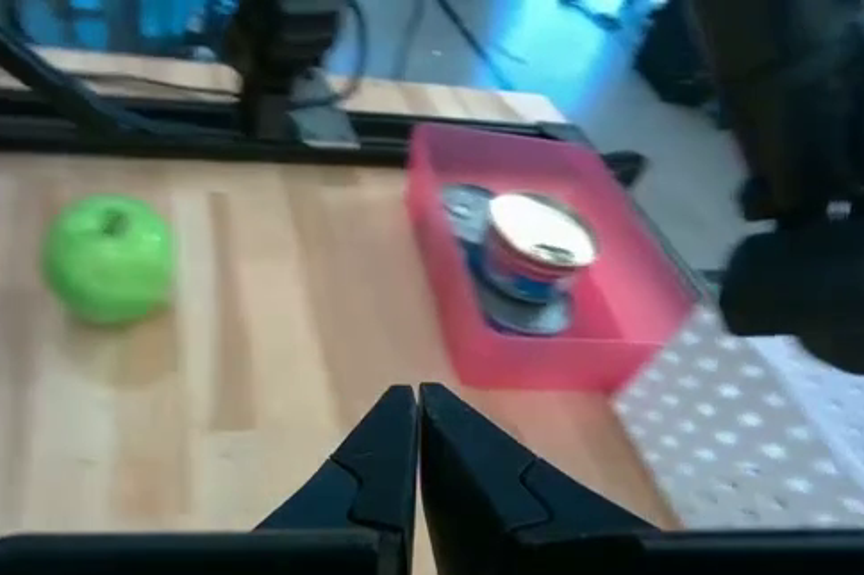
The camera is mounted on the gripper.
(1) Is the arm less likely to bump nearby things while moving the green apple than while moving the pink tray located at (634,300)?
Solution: yes
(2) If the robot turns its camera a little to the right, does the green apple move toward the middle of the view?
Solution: no
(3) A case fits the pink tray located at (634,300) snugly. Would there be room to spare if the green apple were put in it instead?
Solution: yes
